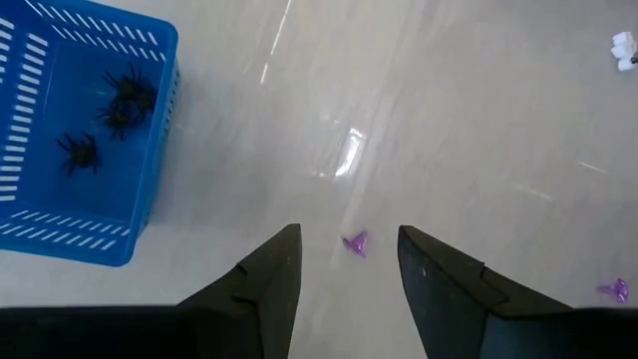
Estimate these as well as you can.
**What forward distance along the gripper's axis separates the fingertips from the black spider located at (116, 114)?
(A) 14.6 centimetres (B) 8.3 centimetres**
A

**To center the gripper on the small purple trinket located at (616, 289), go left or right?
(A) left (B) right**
B

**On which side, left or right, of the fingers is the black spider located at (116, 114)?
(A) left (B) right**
A

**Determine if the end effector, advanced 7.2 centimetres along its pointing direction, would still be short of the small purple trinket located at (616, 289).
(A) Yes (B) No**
A

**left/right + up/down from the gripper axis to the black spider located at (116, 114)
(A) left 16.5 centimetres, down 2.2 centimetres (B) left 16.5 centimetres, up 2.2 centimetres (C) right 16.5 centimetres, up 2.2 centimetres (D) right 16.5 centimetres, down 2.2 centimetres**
B

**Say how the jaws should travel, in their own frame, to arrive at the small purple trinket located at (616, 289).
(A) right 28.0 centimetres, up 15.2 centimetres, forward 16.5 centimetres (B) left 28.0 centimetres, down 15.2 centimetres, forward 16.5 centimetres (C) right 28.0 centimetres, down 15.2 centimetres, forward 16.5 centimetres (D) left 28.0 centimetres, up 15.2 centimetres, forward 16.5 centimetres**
C

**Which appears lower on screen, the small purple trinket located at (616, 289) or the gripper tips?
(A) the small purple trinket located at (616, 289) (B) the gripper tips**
A

